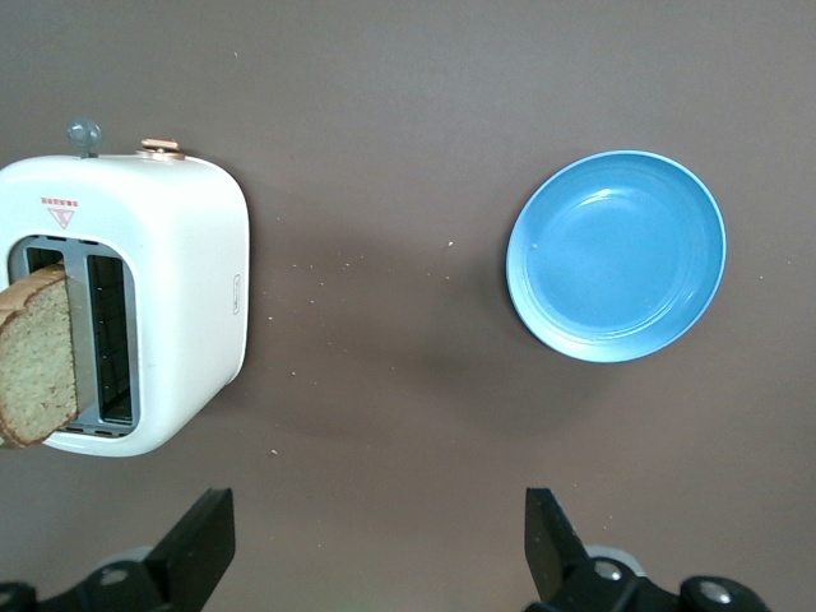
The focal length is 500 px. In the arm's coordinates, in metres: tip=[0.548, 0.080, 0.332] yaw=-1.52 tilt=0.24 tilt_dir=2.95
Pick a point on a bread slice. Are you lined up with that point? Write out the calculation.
Bread slice: at (38, 383)
Going straight down, the gripper lands at: (420, 265)
Error right in the picture ~ -0.246 m
Error up in the picture ~ -0.031 m
Picture right, in the arm's axes = (cos(yaw), sin(yaw)) = (cos(-1.52), sin(-1.52)) = (0.051, -0.999)
Picture up, in the arm's axes = (-sin(yaw), cos(yaw)) = (0.999, 0.051)
Move = error right * picture right + error up * picture up = -0.246 * (0.051, -0.999) + (-0.031) * (0.999, 0.051) = (-0.044, 0.244) m
New position = tip + move = (0.548, 0.080) + (-0.044, 0.244) = (0.504, 0.324) m
Distance to move = sqrt((-0.044)**2 + 0.244**2) = 0.248 m
Lined up (within 0.02 m)? 0.248 >= 0.02, so no
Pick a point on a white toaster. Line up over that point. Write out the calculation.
White toaster: at (148, 226)
Going straight down, the gripper lands at: (420, 265)
Error right in the picture ~ -0.173 m
Error up in the picture ~ 0.066 m
Picture right, in the arm's axes = (cos(yaw), sin(yaw)) = (cos(-1.52), sin(-1.52)) = (0.051, -0.999)
Picture up, in the arm's axes = (-sin(yaw), cos(yaw)) = (0.999, 0.051)
Move = error right * picture right + error up * picture up = -0.173 * (0.051, -0.999) + 0.066 * (0.999, 0.051) = (0.057, 0.176) m
New position = tip + move = (0.548, 0.080) + (0.057, 0.176) = (0.605, 0.256) m
Distance to move = sqrt(0.057**2 + 0.176**2) = 0.185 m
Already lined up (within 0.02 m)? 0.185 >= 0.02, so no
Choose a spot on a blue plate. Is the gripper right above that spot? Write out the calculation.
Blue plate: at (616, 254)
Going straight down, the gripper lands at: (420, 265)
Error right in the picture ~ 0.187 m
Error up in the picture ~ 0.011 m
Picture right, in the arm's axes = (cos(yaw), sin(yaw)) = (cos(-1.52), sin(-1.52)) = (0.051, -0.999)
Picture up, in the arm's axes = (-sin(yaw), cos(yaw)) = (0.999, 0.051)
Move = error right * picture right + error up * picture up = 0.187 * (0.051, -0.999) + 0.011 * (0.999, 0.051) = (0.021, -0.186) m
New position = tip + move = (0.548, 0.080) + (0.021, -0.186) = (0.569, -0.106) m
Distance to move = sqrt(0.021**2 + (-0.186)**2) = 0.187 m
Lined up (within 0.02 m)? 0.187 >= 0.02, so no
